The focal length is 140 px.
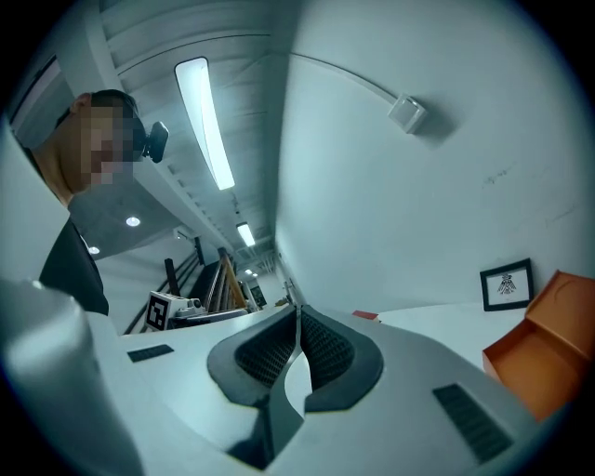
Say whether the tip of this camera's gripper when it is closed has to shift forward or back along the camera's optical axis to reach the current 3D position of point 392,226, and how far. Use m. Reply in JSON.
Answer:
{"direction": "forward", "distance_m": 0.380}

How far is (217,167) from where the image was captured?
109.1cm

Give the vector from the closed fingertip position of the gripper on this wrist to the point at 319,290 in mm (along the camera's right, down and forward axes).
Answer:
(298, 623, 1624)

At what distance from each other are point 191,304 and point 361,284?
88.2 cm

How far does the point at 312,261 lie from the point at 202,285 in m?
3.638

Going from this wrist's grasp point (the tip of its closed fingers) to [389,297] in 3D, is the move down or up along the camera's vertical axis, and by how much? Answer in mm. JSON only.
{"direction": "down", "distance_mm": 259}

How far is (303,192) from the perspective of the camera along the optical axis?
1111 mm

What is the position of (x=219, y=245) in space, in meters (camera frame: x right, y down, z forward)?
(-1.729, 0.177, 2.932)

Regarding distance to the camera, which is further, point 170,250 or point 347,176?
point 170,250

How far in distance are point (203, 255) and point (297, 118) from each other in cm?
539.4

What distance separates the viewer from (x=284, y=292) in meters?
4.698

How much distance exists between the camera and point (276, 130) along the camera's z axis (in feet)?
3.523

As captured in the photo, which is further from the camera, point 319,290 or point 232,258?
point 232,258

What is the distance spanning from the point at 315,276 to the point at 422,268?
1.321m

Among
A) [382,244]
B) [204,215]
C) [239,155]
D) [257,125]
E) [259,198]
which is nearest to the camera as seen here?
[382,244]

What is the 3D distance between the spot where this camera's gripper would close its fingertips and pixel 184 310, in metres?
0.213

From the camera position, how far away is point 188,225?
1780 mm

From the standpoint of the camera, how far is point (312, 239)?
1301 mm

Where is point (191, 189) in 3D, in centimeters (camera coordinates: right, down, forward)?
(-136.3, -63.7, 152.9)

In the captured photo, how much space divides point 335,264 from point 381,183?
736mm

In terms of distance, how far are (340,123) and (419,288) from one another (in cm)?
76.2

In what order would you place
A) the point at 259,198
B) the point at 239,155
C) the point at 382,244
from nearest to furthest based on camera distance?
the point at 382,244, the point at 239,155, the point at 259,198

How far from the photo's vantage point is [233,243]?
11.928 feet

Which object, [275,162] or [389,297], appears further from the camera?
[275,162]

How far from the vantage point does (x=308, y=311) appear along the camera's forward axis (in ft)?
0.310

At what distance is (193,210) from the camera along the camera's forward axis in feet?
5.414

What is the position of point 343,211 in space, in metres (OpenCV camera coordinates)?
(0.257, -0.146, 0.742)
